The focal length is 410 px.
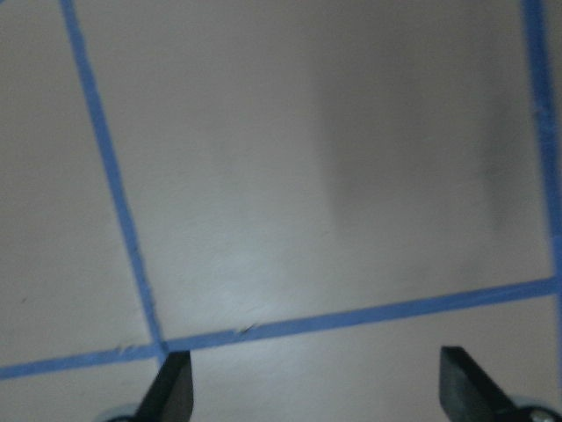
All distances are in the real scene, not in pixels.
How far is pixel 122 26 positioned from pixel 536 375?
1.035ft

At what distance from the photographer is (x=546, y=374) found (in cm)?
23.5

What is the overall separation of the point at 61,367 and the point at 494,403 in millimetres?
289

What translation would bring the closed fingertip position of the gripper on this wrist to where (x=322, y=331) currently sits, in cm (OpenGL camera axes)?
(1.3, -1.7, -9.3)

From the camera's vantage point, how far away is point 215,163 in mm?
244

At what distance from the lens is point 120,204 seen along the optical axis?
259 mm

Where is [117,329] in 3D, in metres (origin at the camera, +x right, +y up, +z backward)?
(-0.113, -0.080, -0.278)

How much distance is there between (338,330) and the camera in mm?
251

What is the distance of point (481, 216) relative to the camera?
0.736ft

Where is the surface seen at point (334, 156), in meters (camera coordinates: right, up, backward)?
(0.029, 0.031, -0.231)

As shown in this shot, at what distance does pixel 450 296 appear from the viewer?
0.236 m

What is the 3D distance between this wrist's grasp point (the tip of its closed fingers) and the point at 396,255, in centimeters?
9.9

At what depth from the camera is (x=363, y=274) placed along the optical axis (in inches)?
9.52

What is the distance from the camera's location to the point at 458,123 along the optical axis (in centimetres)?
21.7

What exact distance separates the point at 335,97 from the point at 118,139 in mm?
133

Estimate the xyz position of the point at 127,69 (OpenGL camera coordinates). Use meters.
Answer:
(-0.092, 0.084, -0.241)

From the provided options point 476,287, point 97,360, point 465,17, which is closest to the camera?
point 465,17

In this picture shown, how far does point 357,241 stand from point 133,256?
0.144m

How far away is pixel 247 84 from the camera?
0.760ft

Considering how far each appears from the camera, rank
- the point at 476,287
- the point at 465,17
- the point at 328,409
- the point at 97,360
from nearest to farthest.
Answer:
the point at 465,17 < the point at 476,287 < the point at 328,409 < the point at 97,360

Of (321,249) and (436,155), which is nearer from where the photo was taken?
(436,155)

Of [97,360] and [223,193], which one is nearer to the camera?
[223,193]

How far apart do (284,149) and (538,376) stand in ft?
0.651

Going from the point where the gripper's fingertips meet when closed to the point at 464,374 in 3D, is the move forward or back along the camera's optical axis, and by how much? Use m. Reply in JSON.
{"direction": "back", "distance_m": 0.036}

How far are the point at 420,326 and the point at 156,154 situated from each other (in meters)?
0.189

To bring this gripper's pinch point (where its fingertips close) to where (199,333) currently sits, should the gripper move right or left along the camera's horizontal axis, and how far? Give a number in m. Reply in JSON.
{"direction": "left", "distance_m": 0.066}
